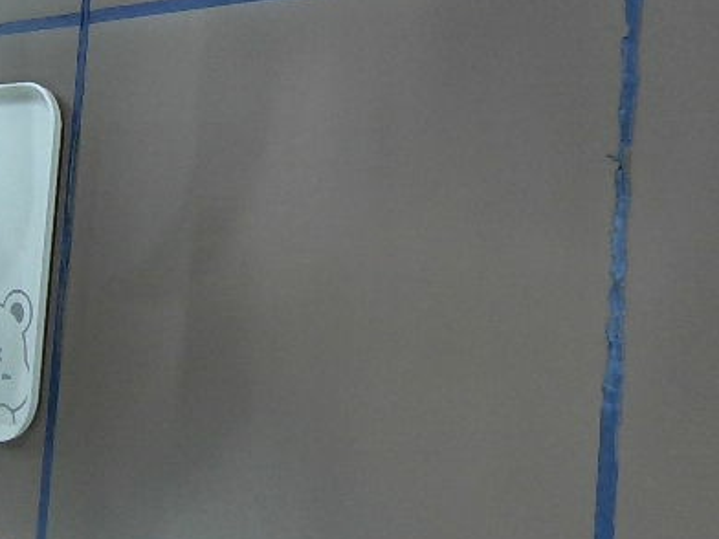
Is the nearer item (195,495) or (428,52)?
(428,52)

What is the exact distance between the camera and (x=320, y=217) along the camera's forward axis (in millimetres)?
510

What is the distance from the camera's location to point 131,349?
58.5 cm

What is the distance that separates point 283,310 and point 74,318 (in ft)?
0.61

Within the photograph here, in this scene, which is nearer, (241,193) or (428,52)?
(428,52)

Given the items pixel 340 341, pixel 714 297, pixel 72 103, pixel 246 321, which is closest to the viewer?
pixel 714 297

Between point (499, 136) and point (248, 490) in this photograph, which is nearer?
point (499, 136)

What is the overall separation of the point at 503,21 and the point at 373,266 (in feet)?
0.51

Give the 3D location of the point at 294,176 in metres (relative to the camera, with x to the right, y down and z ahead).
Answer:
(-0.040, -0.057, 0.520)

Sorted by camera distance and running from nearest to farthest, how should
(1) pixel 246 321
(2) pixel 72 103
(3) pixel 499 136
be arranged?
(3) pixel 499 136 < (1) pixel 246 321 < (2) pixel 72 103

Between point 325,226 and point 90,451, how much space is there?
0.803ft

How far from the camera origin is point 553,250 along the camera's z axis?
0.43m

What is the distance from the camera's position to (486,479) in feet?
1.48

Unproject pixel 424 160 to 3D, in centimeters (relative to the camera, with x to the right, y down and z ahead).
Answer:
(3.7, -6.1, 47.4)

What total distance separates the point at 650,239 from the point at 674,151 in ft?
0.14

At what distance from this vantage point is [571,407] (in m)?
0.43

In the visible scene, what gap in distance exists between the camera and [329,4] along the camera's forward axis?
511 mm

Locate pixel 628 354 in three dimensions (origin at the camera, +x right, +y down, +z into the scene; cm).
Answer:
(13.1, 4.1, 41.4)

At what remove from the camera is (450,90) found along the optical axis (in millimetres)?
467

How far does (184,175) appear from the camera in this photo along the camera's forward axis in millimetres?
567

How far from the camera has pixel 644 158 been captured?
16.22 inches

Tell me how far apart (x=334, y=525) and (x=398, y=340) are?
0.377 feet

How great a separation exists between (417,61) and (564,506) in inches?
9.92
